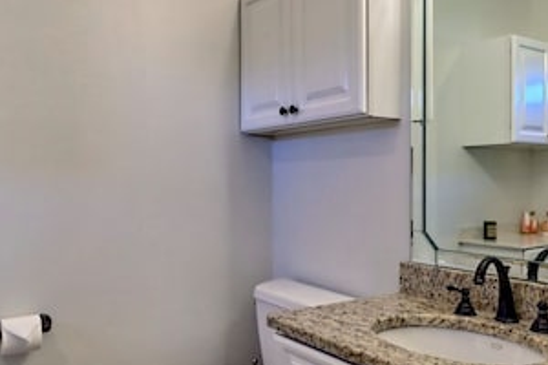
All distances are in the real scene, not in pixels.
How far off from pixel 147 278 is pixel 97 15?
1039 millimetres

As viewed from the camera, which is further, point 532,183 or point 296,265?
point 296,265

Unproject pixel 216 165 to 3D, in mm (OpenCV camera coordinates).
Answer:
(-249, -75, 2318)

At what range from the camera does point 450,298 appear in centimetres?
166

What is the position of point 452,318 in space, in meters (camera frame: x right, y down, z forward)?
(0.50, 0.38, 1.50)

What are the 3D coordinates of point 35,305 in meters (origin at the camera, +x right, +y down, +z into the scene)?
(-0.85, 0.44, 1.91)

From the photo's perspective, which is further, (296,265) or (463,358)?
(296,265)

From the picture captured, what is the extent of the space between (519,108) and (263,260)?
1.28 metres

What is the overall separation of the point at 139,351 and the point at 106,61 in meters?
1.14

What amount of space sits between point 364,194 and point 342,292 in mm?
400

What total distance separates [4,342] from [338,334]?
1147 mm

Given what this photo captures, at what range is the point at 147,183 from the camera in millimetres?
2148

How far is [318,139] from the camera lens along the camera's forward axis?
2.19 meters

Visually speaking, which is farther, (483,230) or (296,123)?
(296,123)

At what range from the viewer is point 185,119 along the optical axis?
224 centimetres

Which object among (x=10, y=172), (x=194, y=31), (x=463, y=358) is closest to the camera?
(x=463, y=358)

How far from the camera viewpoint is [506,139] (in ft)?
5.42

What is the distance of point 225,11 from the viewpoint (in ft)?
7.69

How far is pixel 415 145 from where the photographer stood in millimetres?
1818

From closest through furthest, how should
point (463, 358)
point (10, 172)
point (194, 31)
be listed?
point (463, 358) → point (10, 172) → point (194, 31)

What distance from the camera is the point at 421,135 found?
181 cm

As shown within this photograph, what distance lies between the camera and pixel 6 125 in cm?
186

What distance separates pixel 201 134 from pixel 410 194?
93 centimetres
